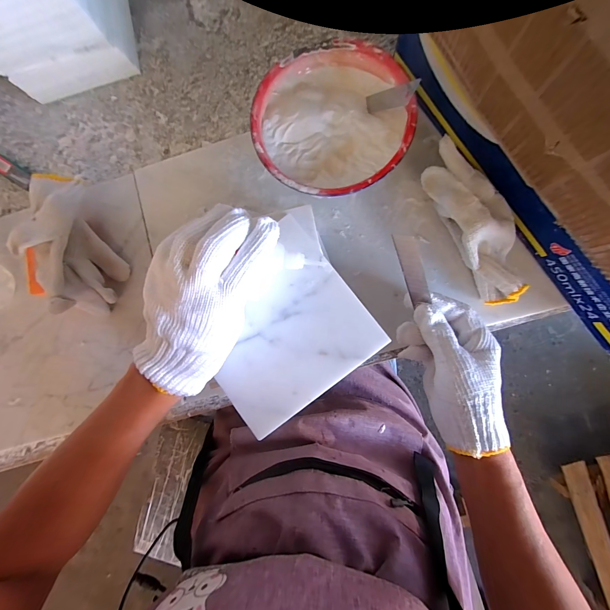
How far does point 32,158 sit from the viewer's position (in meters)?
0.396

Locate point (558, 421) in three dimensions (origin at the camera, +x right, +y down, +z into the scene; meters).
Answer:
(0.879, 0.406, 0.973)

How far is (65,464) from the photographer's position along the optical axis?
0.224m

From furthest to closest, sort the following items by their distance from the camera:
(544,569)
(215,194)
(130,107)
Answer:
(130,107), (215,194), (544,569)

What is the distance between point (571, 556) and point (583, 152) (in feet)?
4.383

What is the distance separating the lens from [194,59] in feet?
1.241

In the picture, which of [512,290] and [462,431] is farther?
[512,290]

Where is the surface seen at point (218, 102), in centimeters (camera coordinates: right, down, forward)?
(-11.4, -26.6, 36.9)

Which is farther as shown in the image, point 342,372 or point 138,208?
point 138,208

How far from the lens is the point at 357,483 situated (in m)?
0.295

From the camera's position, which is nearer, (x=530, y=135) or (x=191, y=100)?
(x=530, y=135)

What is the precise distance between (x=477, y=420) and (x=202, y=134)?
445mm

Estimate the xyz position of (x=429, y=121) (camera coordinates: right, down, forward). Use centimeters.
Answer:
(14.4, -21.2, 32.5)

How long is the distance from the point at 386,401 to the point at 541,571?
22.5cm

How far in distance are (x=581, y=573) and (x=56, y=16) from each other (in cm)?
172.0

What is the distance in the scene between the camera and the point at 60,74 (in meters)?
0.372

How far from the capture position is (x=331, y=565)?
8.24 inches

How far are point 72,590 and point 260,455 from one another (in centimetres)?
148.1

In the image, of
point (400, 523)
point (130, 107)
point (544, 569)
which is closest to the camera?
point (544, 569)

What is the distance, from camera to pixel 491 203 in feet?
0.921

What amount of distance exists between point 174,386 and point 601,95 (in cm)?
34.0

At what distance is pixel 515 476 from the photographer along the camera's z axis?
23.3 cm

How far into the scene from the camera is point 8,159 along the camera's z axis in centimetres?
39.6
